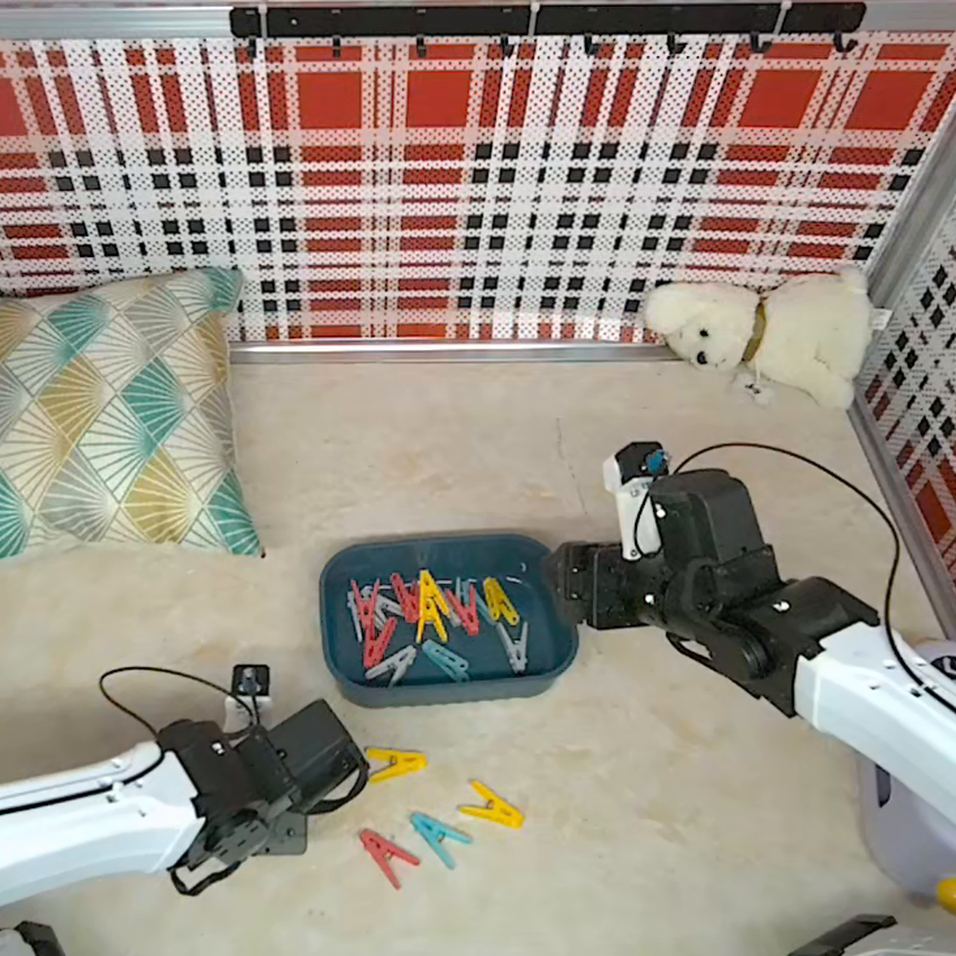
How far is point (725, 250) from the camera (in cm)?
118.8
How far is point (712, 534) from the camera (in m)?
0.64
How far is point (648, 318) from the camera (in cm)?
122.1
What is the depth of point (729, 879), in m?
0.84
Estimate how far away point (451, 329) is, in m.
1.28
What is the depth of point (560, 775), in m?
0.89
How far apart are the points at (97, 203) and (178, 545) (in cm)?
43.9
